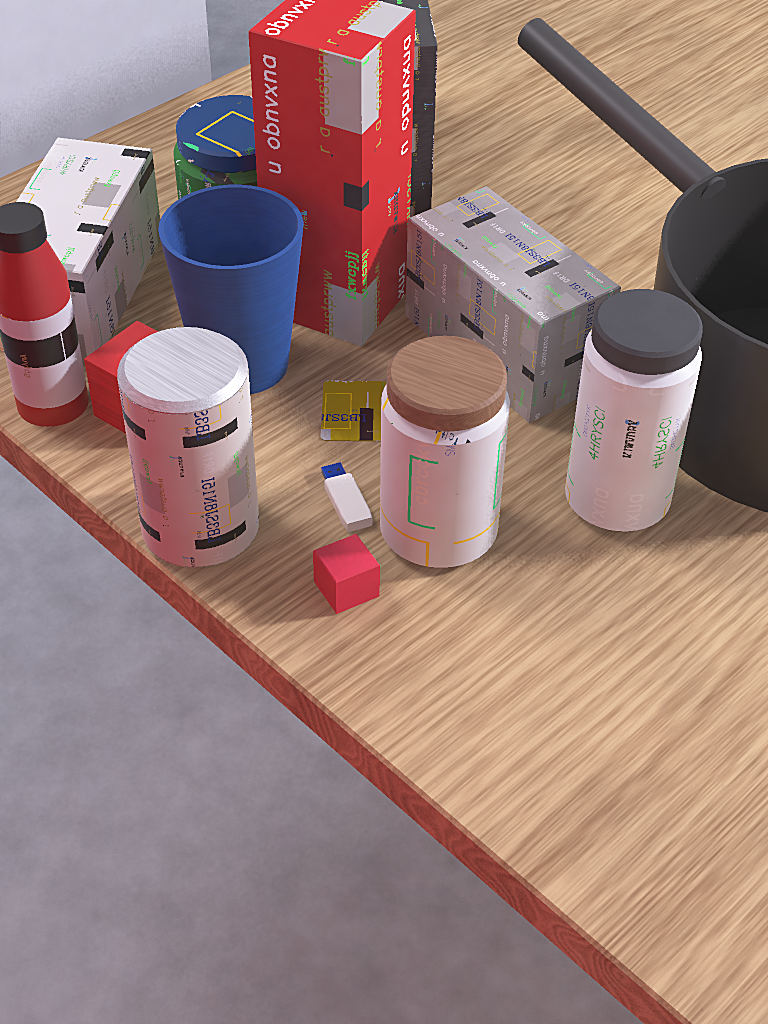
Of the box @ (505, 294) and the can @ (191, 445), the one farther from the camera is the box.
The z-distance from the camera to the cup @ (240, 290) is 848 millimetres.
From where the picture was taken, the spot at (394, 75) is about 853 millimetres away.
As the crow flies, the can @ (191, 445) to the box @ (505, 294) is 225 millimetres.
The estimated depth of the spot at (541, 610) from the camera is 800 millimetres.
